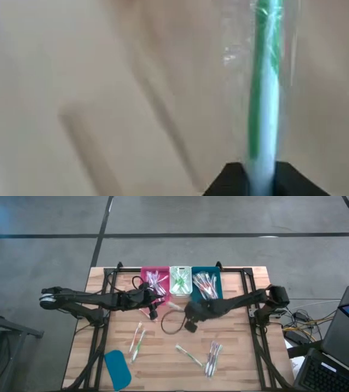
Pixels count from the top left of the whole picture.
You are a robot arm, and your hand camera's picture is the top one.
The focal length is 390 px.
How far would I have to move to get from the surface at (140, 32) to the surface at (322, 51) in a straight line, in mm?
~93 millimetres
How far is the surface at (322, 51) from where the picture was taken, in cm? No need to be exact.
~19 centimetres
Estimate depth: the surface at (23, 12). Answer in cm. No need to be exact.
~21 centimetres
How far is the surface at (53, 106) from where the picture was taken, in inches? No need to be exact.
~8 inches
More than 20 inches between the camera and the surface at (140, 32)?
no
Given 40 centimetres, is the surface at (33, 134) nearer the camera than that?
yes
